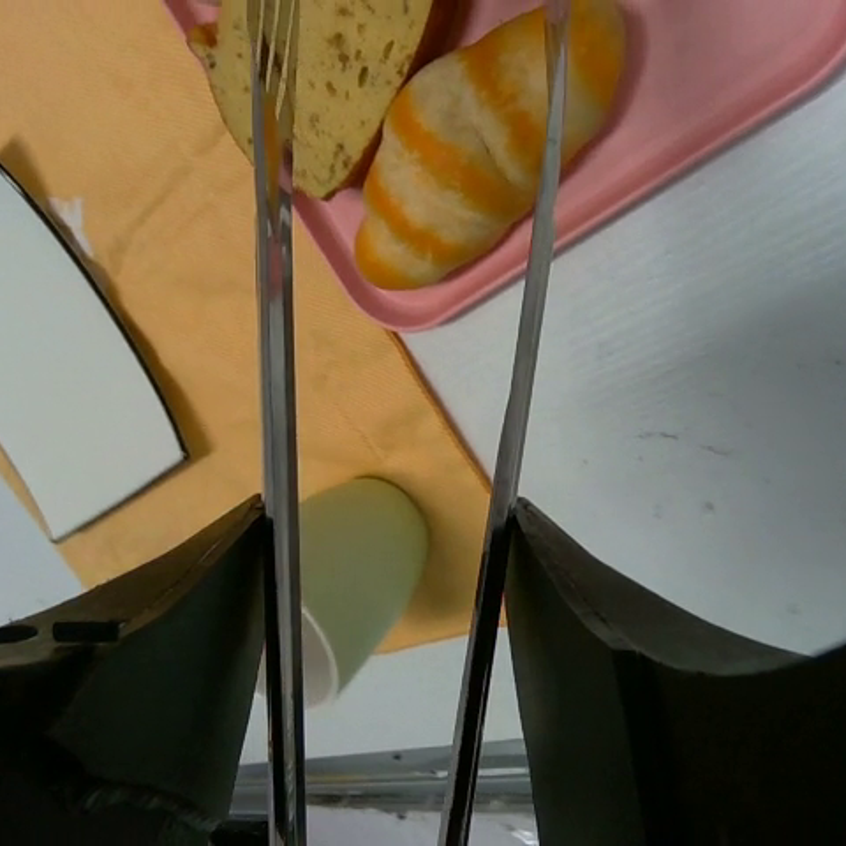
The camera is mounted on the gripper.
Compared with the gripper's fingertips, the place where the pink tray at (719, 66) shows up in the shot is higher.
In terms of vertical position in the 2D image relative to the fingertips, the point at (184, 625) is further down.
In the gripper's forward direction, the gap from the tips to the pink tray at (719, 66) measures 15 centimeters.
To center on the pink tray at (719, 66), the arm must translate right.
